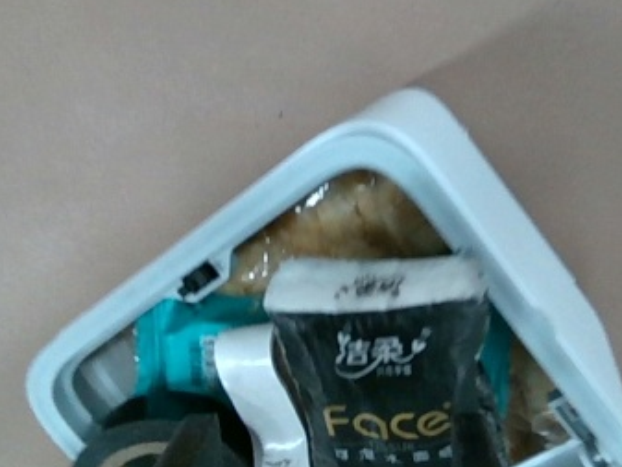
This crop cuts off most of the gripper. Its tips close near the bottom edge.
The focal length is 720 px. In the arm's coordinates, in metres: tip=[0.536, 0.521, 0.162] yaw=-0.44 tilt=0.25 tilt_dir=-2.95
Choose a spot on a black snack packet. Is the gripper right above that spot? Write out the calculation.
Black snack packet: at (386, 388)
Spot straight below the gripper: (342, 426)
Gap right in the picture ≈ 0.011 m
Gap up in the picture ≈ 0.012 m
Picture right, in the arm's axes = (cos(yaw), sin(yaw)) = (cos(-0.44), sin(-0.44)) = (0.905, -0.426)
Picture up, in the arm's axes = (-sin(yaw), cos(yaw)) = (0.426, 0.905)
Move = gap right × picture right + gap up × picture up = 0.011 × (0.905, -0.426) + 0.012 × (0.426, 0.905) = (0.015, 0.006) m
Target = tip + move = (0.536, 0.521) + (0.015, 0.006) = (0.551, 0.527) m
Length of the move = √(0.015² + 0.006²) = 0.016 m
Lined up (within 0.02 m)? 0.016 < 0.02, so yes
